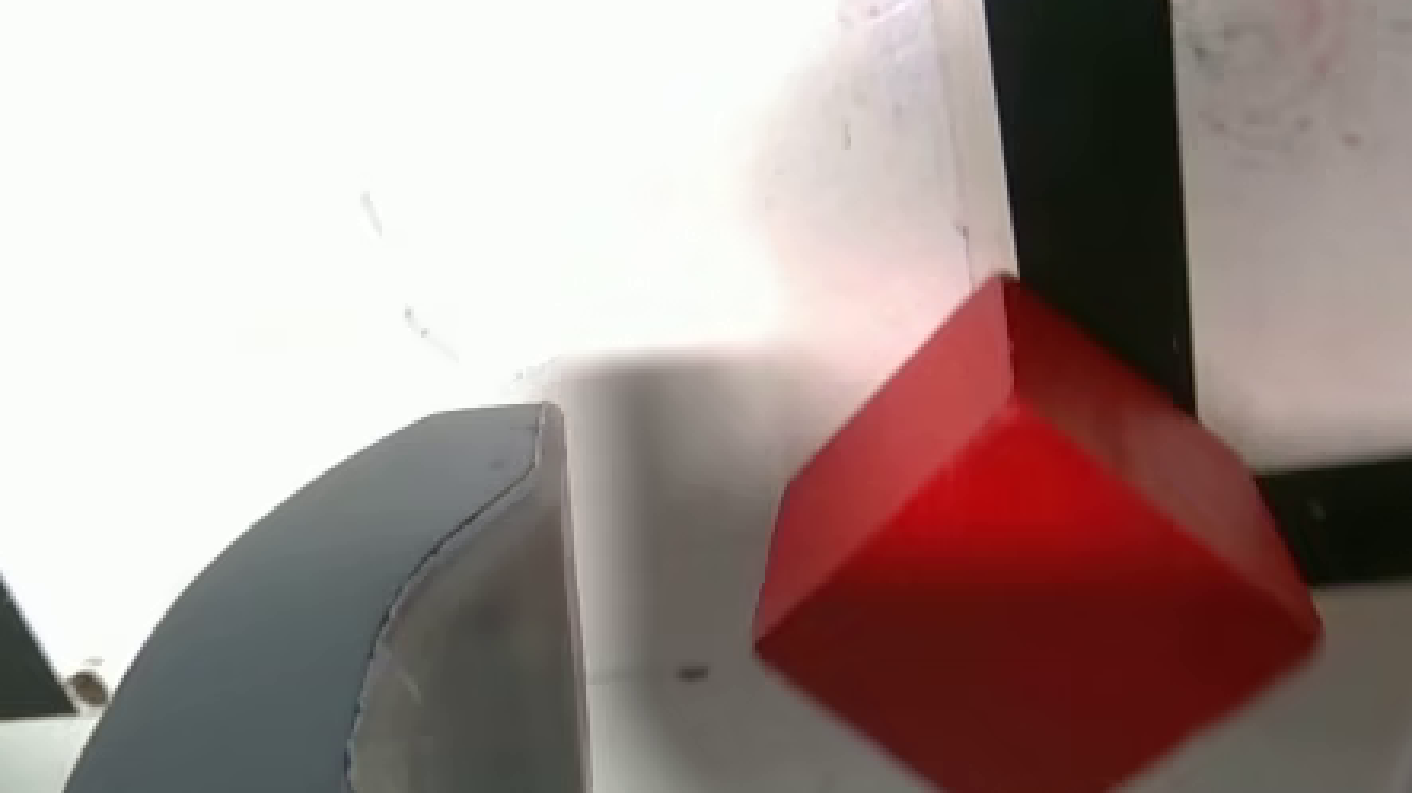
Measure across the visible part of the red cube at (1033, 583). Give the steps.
Physical size ≈ 5.2 cm
Opposite edges: (876, 747), (1190, 421)
Size in pixels = √((1190 − 876)² + (747 − 421)²) = 453 px
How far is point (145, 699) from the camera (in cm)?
8.6
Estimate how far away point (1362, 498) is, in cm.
14.9
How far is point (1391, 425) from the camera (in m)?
0.144
